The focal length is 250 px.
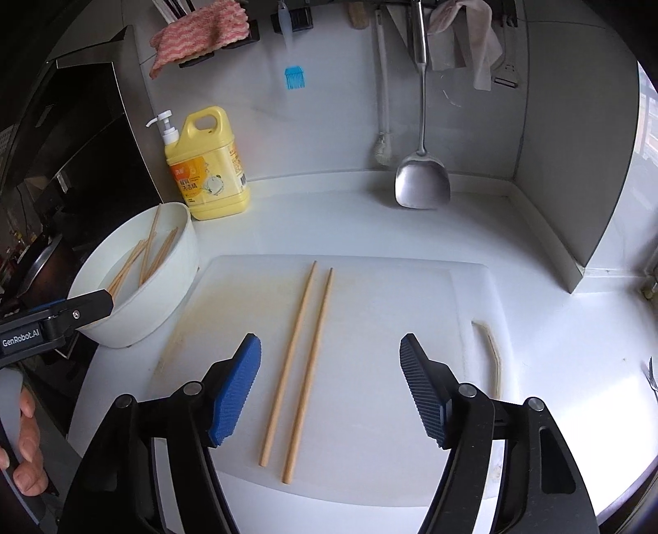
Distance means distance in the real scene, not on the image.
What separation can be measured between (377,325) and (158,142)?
1.879 feet

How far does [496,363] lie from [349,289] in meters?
0.18

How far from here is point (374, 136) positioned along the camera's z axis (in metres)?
0.40

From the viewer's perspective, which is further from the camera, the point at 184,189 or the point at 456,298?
the point at 184,189

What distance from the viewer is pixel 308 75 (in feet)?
1.07

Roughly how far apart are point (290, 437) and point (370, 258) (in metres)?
0.23

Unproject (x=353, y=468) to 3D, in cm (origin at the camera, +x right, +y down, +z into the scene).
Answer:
(1.8, 15.2, 16.2)

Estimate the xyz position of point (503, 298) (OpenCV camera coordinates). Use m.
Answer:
(0.217, 0.022, 0.265)

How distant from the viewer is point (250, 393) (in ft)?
0.71

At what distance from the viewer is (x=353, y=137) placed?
0.41 metres

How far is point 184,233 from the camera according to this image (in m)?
0.30

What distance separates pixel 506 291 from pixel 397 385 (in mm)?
197

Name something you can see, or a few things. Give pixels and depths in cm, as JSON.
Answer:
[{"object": "brush", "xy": [383, 144], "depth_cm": 39.4}, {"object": "steel spatula", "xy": [422, 181], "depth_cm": 37.1}, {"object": "white cutting board", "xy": [370, 411], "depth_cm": 19.5}, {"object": "yellow detergent jug", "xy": [210, 169], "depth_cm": 38.5}]

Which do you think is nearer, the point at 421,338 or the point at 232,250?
the point at 421,338

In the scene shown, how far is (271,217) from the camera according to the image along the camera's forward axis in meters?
0.44

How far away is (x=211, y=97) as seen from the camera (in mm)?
352

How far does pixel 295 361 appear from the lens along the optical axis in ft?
0.77

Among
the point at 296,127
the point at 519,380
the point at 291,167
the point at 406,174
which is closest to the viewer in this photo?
the point at 519,380
